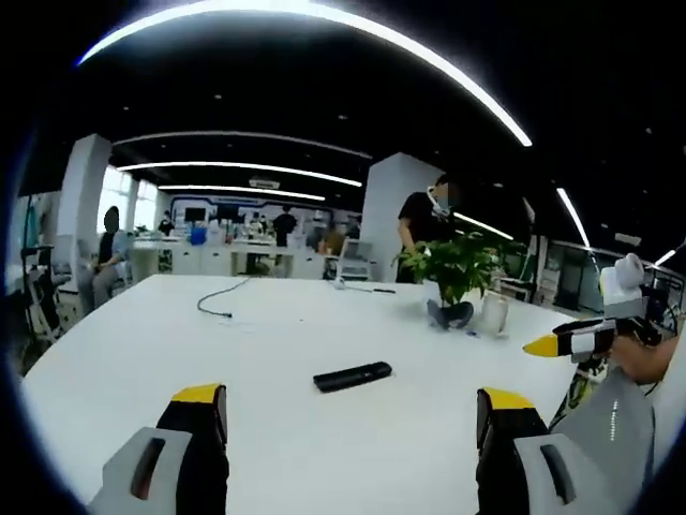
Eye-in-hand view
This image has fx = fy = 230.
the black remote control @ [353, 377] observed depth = 36 centimeters.
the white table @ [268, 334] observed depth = 50 centimeters.
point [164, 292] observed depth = 61 centimeters.
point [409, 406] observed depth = 31 centimeters.
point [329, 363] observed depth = 42 centimeters.
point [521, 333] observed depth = 66 centimeters.
